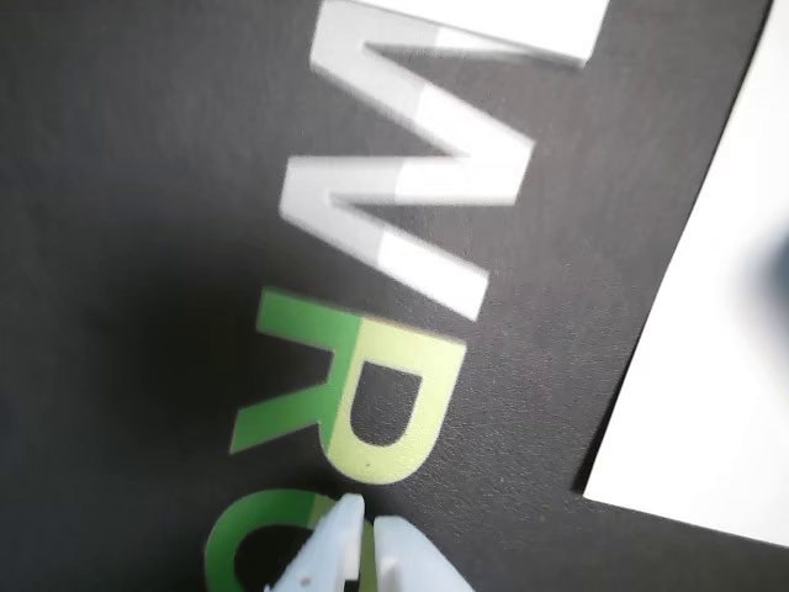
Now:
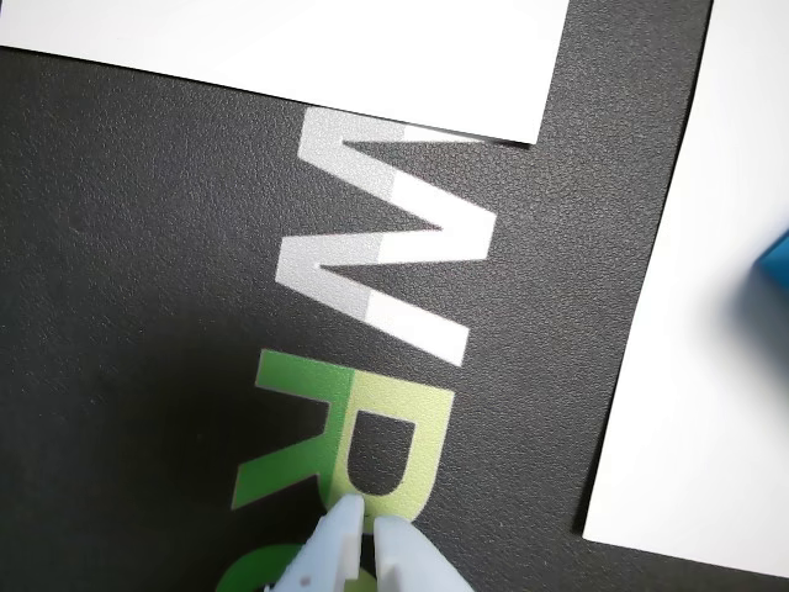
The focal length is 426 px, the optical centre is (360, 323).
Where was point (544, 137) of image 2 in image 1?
[598, 51]
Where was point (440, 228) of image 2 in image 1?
[468, 156]
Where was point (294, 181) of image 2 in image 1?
[304, 90]
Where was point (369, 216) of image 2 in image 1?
[389, 137]
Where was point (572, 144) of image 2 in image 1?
[629, 63]
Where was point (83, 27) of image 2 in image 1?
out of view
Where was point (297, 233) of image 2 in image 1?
[306, 153]
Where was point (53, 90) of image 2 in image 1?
out of view
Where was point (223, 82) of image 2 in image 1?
out of view
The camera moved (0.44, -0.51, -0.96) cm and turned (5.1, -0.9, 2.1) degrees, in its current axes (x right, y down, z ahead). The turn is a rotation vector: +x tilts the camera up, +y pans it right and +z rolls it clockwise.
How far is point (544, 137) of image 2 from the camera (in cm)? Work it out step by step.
Same point in image 1: (598, 51)
Lens distortion: small
Without the rotation = (598, 51) rotated by (-5.1, 0.9, -2.1) degrees = (585, 92)
Parallax in y = 92 - 137 = -45 px
Pixels from centre = 92 - 323 = -231 px
Depth = (focal length · move down - pixels from centre · move ahead) / parallax = (426 · (-0.51) - (-231) · (-0.96)) / (-45) = (-217.26 - 221.76) / (-45) = -439.02 / (-45) = 9.8 cm
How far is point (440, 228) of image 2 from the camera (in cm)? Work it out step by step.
Same point in image 1: (468, 156)
Lens distortion: small
Without the rotation = (468, 156) rotated by (-5.1, 0.9, -2.1) degrees = (466, 194)
Parallax in y = 194 - 228 = -34 px
Pixels from centre = 194 - 323 = -129 px
Depth = (focal length · move down - pixels from centre · move ahead) / parallax = (426 · (-0.51) - (-129) · (-0.96)) / (-34) = (-217.26 - 123.84) / (-34) = -341.1 / (-34) = 10.0 cm
